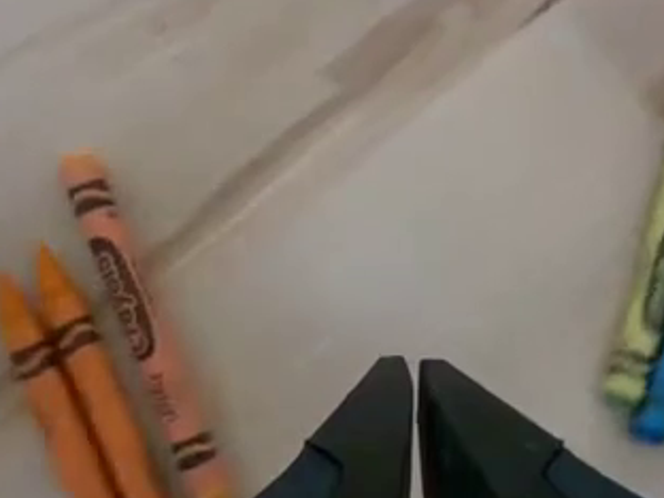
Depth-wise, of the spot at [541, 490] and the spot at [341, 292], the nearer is the spot at [541, 490].
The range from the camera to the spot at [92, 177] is 6.1 inches.
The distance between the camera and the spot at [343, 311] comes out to 6.5 inches.
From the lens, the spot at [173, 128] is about 6.4 inches away.
